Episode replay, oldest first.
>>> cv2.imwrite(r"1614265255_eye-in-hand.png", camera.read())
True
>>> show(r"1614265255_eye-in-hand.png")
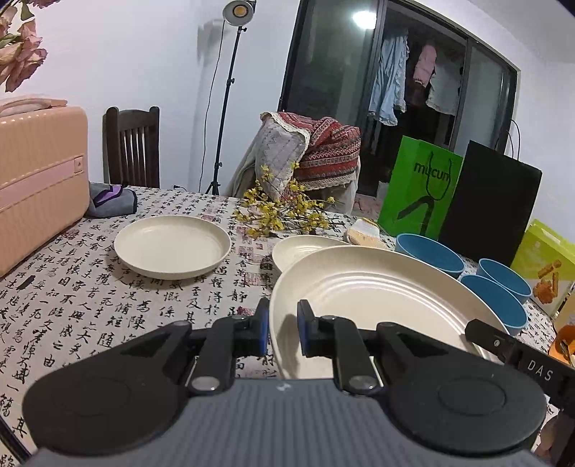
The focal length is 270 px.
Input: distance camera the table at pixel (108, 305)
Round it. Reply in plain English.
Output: It's about 0.3 m away.
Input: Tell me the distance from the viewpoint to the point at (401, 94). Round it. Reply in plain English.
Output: Approximately 2.3 m.
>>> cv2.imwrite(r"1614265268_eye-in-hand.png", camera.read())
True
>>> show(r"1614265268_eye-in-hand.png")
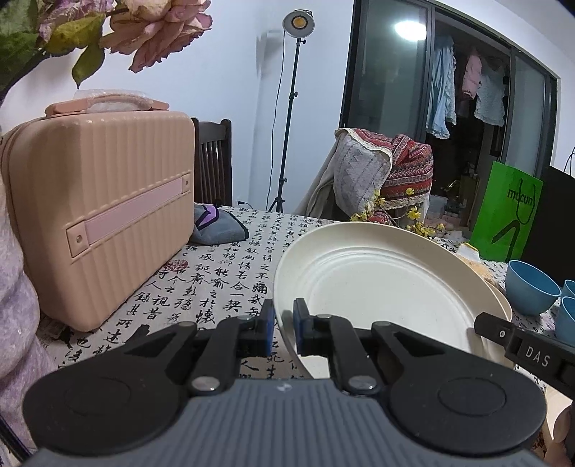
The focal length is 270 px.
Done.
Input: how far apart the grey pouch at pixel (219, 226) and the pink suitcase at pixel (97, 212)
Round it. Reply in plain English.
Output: My estimate is 0.3 m.
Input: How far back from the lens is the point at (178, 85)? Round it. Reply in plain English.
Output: Its depth is about 0.7 m.
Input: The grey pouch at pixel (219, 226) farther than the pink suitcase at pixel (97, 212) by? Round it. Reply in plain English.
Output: Around 0.3 m, I think.
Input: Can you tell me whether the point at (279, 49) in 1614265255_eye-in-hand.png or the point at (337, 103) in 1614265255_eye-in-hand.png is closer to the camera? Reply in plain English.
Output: Should be the point at (279, 49) in 1614265255_eye-in-hand.png.
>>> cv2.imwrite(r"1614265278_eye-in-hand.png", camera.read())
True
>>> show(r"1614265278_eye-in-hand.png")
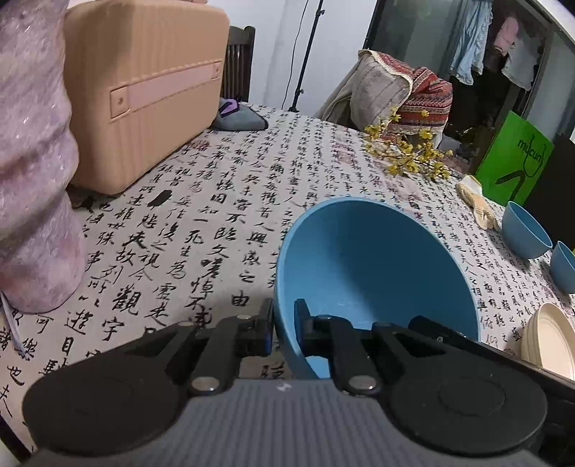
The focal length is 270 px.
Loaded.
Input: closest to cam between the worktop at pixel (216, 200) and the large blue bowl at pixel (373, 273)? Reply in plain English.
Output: Pretty sure it's the large blue bowl.
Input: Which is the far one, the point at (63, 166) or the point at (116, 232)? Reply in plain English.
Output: The farther one is the point at (116, 232).
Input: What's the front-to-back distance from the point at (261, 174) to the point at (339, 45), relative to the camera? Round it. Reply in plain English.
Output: Approximately 1.0 m.
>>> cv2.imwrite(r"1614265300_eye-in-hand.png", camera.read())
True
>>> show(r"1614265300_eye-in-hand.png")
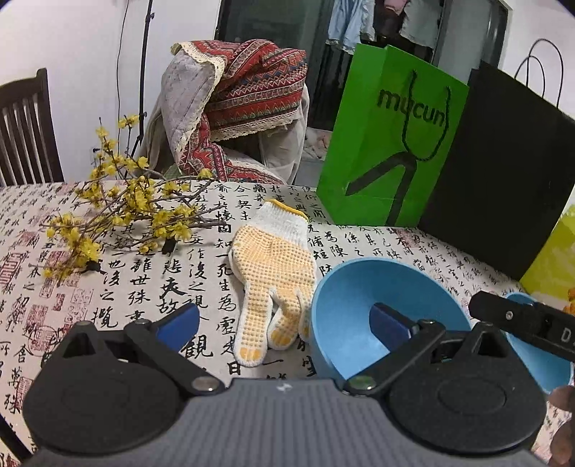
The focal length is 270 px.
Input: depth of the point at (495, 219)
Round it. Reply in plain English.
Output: Roughly 0.4 m.
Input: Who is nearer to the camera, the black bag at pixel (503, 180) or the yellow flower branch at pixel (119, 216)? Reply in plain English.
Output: Should be the yellow flower branch.
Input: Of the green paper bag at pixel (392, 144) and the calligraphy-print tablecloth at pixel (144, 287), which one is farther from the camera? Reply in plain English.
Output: The green paper bag is the more distant one.
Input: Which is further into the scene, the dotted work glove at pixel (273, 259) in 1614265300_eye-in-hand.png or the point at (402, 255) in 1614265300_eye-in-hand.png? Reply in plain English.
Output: The point at (402, 255) in 1614265300_eye-in-hand.png is the more distant one.
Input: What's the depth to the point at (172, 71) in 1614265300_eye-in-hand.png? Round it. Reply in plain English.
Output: The point at (172, 71) in 1614265300_eye-in-hand.png sits about 0.7 m away.
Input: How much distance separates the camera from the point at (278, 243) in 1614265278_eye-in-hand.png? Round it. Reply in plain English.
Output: About 0.3 m from the camera.
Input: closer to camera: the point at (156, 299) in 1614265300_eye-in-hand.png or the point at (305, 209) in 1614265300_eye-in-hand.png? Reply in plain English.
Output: The point at (156, 299) in 1614265300_eye-in-hand.png is closer.
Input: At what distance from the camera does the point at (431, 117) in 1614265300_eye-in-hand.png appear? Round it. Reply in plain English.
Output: Depth: 0.3 m.
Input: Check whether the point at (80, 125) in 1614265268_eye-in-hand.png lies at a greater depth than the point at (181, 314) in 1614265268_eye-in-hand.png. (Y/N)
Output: N.
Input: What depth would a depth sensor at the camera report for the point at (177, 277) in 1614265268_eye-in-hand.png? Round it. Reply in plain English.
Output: 0.4 m, roughly.
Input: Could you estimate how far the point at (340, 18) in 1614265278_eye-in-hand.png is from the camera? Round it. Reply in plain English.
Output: Approximately 1.3 m.
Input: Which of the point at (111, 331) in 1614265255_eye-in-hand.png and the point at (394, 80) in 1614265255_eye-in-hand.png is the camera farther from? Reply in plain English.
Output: Farther: the point at (394, 80) in 1614265255_eye-in-hand.png
